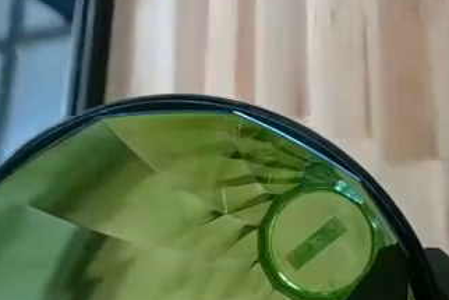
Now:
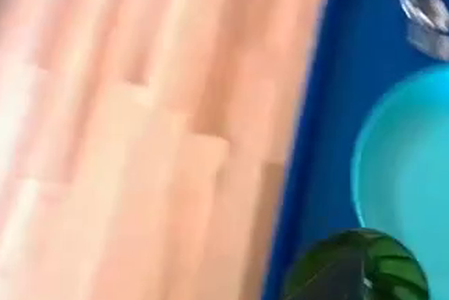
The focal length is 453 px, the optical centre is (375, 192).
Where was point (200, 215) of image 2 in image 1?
hidden
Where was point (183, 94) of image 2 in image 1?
[363, 112]
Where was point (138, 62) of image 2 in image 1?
[296, 89]
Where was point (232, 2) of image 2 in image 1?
out of view
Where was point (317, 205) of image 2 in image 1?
out of view
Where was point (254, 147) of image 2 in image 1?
out of view
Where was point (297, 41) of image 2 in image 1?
out of view
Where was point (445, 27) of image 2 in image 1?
out of view
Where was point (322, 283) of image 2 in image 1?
on the gripper
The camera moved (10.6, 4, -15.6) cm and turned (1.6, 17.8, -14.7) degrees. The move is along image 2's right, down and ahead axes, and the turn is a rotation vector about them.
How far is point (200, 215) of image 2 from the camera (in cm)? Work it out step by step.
Match in image 1: hidden, so can't triangulate
Depth: about 43.6 cm
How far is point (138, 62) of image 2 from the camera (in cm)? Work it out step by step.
Match in image 1: (296, 89)
Lens distortion: small
Corrected for the turn = (296, 89) rotated by (-1.6, -17.8, 14.7) degrees = (172, 55)
Shift in x = 172 - 138 = 34 px
Pixels from centre = 172 - 375 = -203 px
Depth = (focal length * move right - pixels from centre * move ahead) / shift = (453 * 10.6 - (-203) * (-15.6)) / 34 = (4801.8 - 3166.8) / 34 = 1635 / 34 = 48.1 cm
